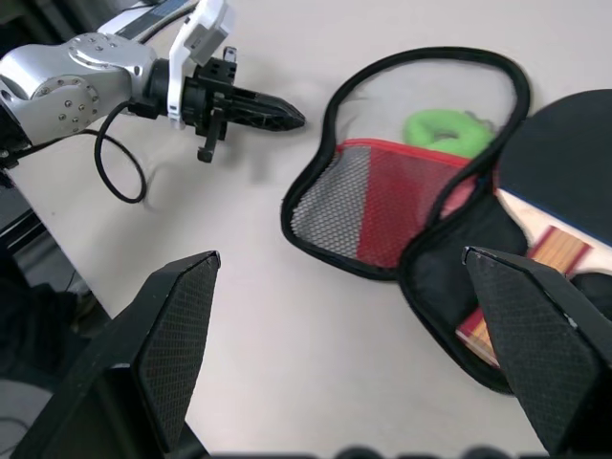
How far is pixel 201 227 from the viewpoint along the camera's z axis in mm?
338

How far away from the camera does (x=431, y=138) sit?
1.060 ft

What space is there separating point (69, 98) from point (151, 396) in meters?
0.306

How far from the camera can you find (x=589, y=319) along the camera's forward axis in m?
0.066

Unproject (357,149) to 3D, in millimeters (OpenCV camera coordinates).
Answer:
(49, -70, 332)

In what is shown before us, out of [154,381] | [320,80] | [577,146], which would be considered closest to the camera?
[154,381]

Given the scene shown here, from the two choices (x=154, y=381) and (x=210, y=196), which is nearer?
(x=154, y=381)

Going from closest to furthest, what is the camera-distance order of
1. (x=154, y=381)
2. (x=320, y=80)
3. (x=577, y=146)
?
1. (x=154, y=381)
2. (x=577, y=146)
3. (x=320, y=80)

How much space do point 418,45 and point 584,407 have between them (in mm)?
425

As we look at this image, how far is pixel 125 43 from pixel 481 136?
0.320 meters

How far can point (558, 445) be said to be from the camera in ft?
0.222

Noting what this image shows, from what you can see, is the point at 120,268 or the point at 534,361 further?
the point at 120,268

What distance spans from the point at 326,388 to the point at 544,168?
8.82 inches

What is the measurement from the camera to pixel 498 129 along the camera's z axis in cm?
32.0

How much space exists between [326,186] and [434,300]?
13.1 centimetres

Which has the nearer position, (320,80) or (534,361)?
(534,361)

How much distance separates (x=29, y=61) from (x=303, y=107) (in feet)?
0.776

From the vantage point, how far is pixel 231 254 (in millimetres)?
314

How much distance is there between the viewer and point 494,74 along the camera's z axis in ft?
1.174

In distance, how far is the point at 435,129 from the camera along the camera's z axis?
32.8 centimetres

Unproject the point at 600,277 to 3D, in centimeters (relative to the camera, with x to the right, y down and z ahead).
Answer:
(18.6, 3.0, 23.2)

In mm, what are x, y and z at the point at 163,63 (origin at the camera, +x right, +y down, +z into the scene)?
(-123, -148, 335)

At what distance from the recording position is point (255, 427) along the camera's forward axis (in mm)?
237
